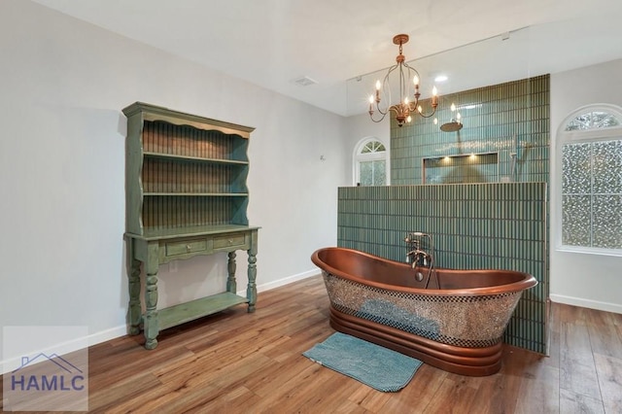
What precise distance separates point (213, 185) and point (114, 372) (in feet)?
6.21

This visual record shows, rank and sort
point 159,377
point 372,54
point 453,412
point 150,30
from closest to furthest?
1. point 453,412
2. point 159,377
3. point 150,30
4. point 372,54

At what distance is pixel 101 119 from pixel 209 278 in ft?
6.14

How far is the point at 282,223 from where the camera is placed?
13.9ft

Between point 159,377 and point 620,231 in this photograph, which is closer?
point 159,377

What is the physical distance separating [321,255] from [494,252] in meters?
1.62

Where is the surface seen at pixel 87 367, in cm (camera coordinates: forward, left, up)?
(220, 165, -119)

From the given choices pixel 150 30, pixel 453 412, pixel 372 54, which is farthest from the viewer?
pixel 372 54

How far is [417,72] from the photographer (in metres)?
3.25

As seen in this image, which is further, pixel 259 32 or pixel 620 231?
pixel 620 231

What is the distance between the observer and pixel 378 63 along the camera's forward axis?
3.28 metres

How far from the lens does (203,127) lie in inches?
113

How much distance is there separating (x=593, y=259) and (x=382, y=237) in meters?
2.40

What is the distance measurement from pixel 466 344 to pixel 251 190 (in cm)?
276

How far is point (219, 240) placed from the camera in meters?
2.93

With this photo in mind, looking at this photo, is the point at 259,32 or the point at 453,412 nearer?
the point at 453,412

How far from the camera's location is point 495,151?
3.16m

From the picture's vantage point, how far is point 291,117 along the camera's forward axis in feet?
14.2

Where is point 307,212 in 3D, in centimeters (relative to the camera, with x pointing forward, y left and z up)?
(468, 5, -8)

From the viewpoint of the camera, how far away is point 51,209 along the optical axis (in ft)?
7.62

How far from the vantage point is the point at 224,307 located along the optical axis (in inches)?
119

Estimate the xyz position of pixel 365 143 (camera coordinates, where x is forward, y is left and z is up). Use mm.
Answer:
(5215, -962, 1115)

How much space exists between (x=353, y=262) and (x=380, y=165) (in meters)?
1.98
